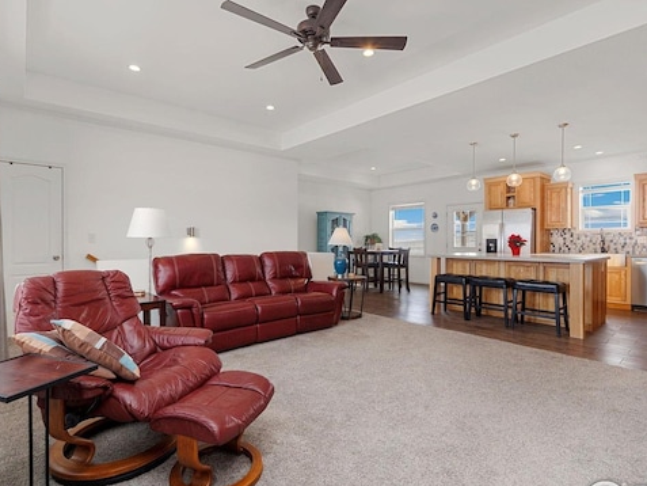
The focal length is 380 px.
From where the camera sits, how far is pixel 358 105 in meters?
5.24

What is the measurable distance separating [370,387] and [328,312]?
1.94 metres

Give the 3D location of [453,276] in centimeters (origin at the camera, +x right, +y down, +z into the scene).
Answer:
(198, 52, 580)

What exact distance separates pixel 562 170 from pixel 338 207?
5.67 metres

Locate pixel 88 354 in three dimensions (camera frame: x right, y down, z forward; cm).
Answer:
(-110, 53, 173)

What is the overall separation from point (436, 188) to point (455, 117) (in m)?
4.89

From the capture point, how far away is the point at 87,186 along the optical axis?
501 cm

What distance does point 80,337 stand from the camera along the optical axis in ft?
5.57

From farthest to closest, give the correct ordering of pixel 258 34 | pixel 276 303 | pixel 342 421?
pixel 276 303, pixel 258 34, pixel 342 421

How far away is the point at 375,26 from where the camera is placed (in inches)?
137

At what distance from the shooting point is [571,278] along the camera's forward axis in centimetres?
465

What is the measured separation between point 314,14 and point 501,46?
195cm

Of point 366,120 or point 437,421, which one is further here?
point 366,120

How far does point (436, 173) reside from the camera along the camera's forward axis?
9.30m

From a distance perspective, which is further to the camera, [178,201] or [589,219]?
[589,219]

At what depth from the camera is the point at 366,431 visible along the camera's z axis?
2.24m

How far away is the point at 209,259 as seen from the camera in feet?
14.4

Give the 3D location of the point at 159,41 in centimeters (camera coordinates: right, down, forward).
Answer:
(-158, -193, 371)

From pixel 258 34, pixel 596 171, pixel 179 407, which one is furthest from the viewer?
pixel 596 171

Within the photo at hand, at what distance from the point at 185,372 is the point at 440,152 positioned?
644cm

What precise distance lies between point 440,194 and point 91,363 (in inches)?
358

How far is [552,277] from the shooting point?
5.10 metres

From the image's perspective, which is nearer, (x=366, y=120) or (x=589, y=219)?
(x=366, y=120)
